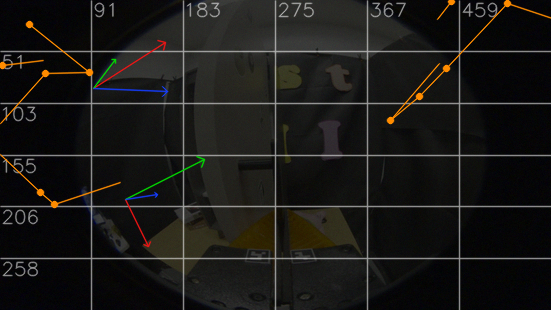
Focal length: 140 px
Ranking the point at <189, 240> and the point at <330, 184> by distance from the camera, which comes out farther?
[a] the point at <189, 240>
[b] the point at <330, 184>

b

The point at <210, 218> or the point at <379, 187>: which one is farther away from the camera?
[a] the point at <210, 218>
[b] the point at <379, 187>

b

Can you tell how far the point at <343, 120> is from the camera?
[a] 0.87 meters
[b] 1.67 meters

a

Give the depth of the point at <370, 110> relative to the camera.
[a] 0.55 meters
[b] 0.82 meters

b

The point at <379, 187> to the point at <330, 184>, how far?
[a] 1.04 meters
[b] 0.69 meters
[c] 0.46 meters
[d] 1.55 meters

c

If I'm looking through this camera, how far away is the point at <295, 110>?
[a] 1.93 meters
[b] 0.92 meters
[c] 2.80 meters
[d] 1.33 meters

b

